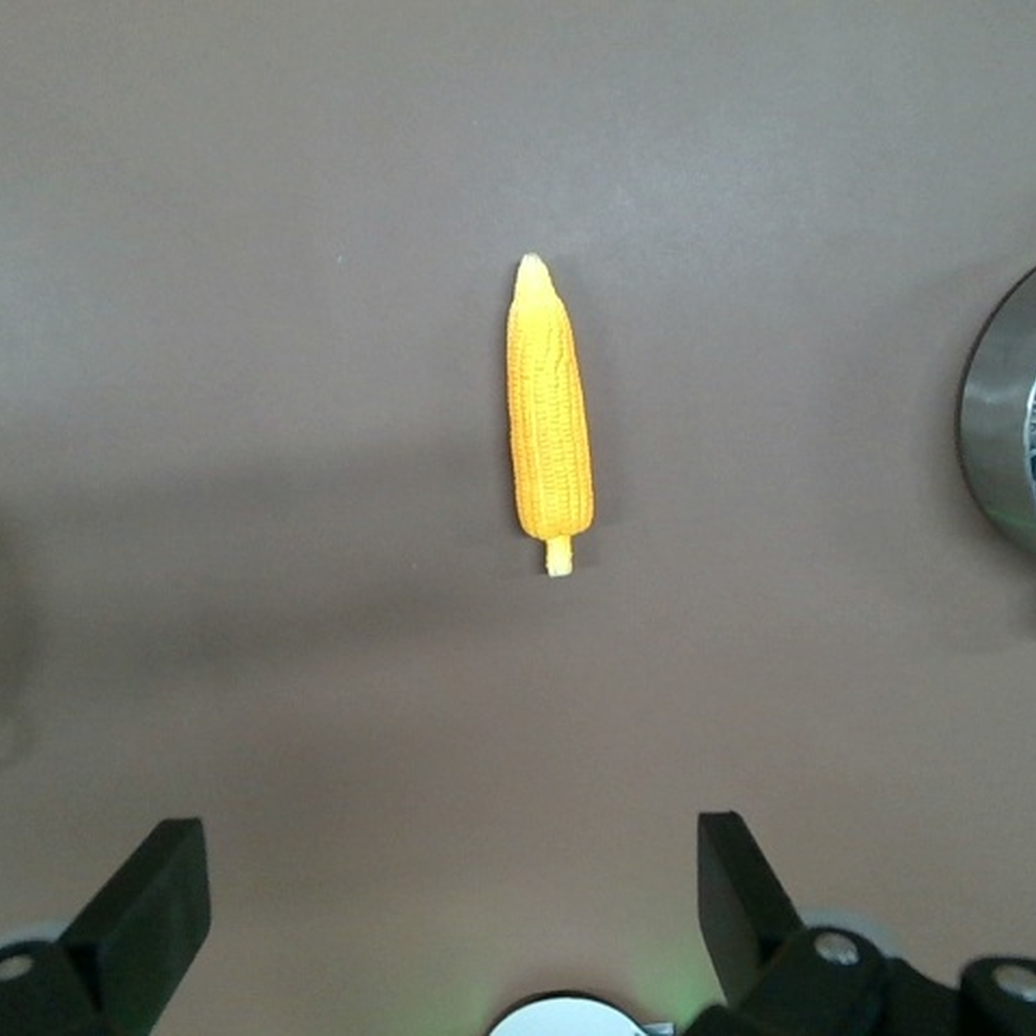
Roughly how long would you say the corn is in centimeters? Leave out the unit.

21.0

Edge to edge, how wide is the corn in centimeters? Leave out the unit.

5.0

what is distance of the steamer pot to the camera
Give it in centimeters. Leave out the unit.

51.7

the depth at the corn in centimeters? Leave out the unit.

52.9

